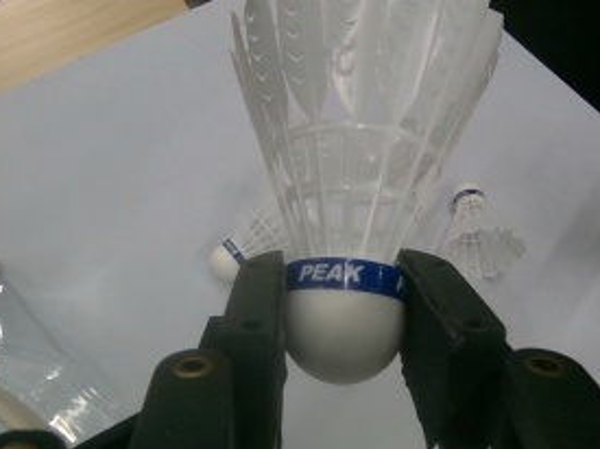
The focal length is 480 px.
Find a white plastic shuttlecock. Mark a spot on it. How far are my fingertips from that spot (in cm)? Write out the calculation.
Where the fingertips would meet: at (337, 292), depth ≈ 11.4 cm
White plastic shuttlecock: at (481, 245), depth ≈ 39.9 cm
Forward = object depth - fingertip depth = 39.9 - 11.4 = 28.5 cm
Right of the fingertips ≈ 14.6 cm
Down from the fingertips ≈ -2.1 cm
Total distance = √(forward² + right² + down²) = √(28.5² + 14.6² + (-2.1)²) = 32.1 cm
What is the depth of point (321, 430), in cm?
31.7
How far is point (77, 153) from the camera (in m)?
0.346
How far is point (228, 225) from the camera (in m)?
0.355
